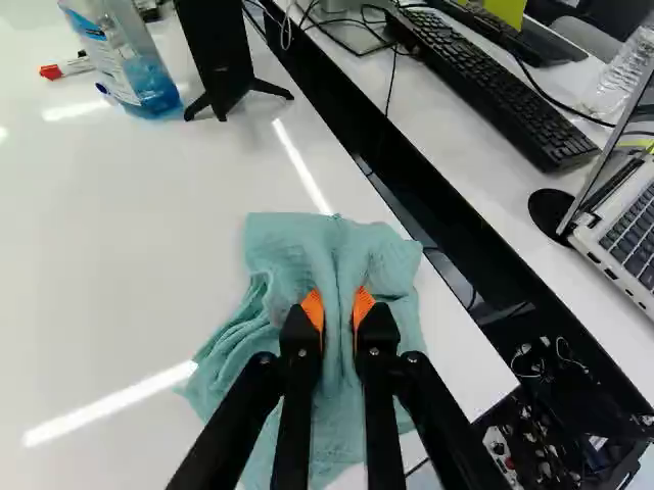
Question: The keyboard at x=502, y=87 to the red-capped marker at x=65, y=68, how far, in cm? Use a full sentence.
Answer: The segment joining the keyboard at x=502, y=87 and the red-capped marker at x=65, y=68 has a length of 68 cm.

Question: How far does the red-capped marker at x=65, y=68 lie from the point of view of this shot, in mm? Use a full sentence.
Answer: The camera sees the red-capped marker at x=65, y=68 at a depth of 357 mm.

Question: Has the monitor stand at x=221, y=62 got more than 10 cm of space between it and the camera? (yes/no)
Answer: Yes

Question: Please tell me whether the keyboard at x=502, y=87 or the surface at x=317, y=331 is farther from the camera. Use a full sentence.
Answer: When the keyboard at x=502, y=87 and the surface at x=317, y=331 are compared by camera distance, the farther is the keyboard at x=502, y=87.

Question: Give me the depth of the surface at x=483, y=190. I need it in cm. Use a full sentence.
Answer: The camera is separated from the surface at x=483, y=190 by 31 cm.

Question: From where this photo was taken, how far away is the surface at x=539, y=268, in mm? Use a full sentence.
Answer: The z-distance from the camera to the surface at x=539, y=268 is 259 mm.

